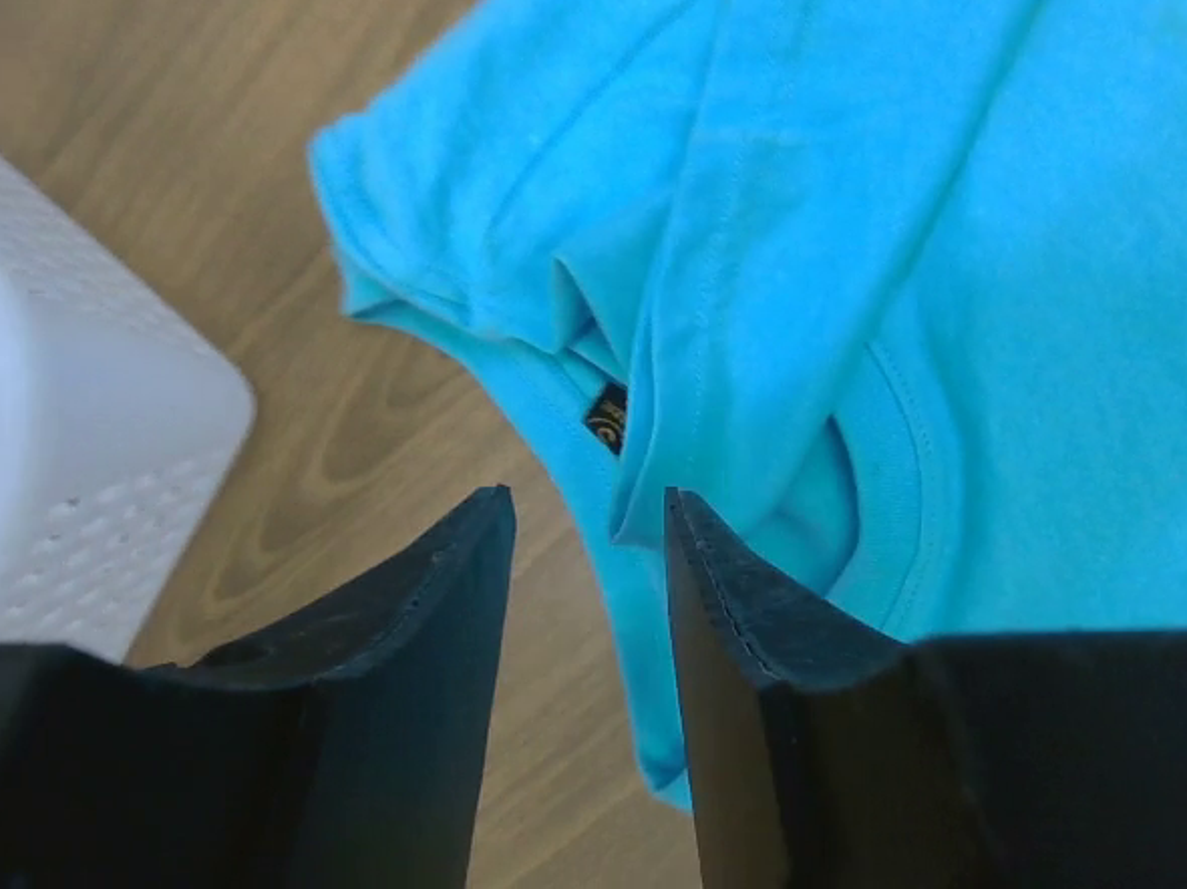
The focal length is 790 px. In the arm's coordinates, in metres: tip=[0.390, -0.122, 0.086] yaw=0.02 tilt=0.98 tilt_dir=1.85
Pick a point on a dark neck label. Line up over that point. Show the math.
Dark neck label: at (608, 417)
Spot straight below the gripper: (650, 492)
Error right in the image ≈ -0.017 m
Error up in the image ≈ 0.018 m
Image right, in the arm's axes = (cos(yaw), sin(yaw)) = (cos(0.02), sin(0.02)) = (1.000, 0.020)
Image up, in the arm's axes = (-sin(yaw), cos(yaw)) = (-0.020, 1.000)
Move = error right × image right + error up × image up = -0.017 × (1.000, 0.020) + 0.018 × (-0.020, 1.000) = (-0.017, 0.018) m
Goal = tip + move = (0.390, -0.122) + (-0.017, 0.018) = (0.373, -0.104) m
Distance to move = √((-0.017)² + 0.018²) = 0.025 m
Lined up before moving (within 0.02 m)? 0.025 ≥ 0.02, so no
